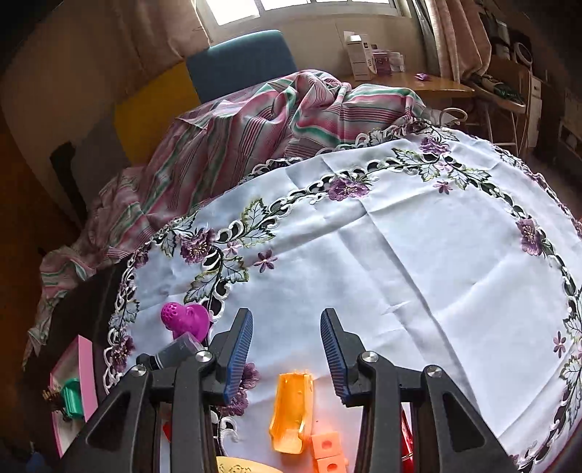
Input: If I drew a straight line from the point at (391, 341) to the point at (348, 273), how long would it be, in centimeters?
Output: 8.3
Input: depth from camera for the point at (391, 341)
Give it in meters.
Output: 0.168
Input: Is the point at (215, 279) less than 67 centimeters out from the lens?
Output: Yes
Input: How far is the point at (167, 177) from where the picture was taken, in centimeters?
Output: 54.6
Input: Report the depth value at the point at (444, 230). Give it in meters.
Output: 0.213
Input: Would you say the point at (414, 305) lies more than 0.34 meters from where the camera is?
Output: No
